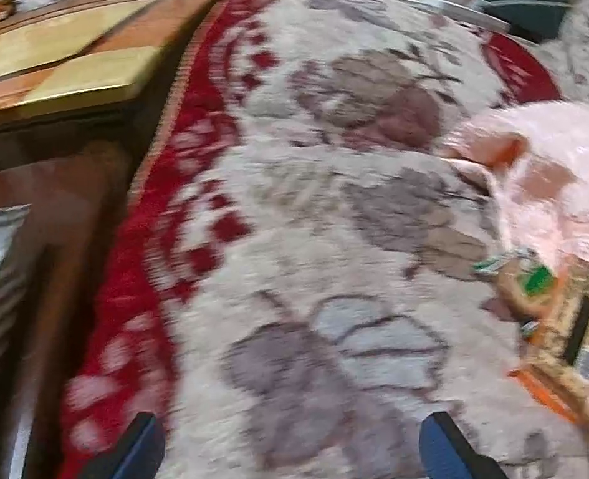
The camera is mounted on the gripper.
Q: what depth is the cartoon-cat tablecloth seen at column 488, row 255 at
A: I don't see a cartoon-cat tablecloth.
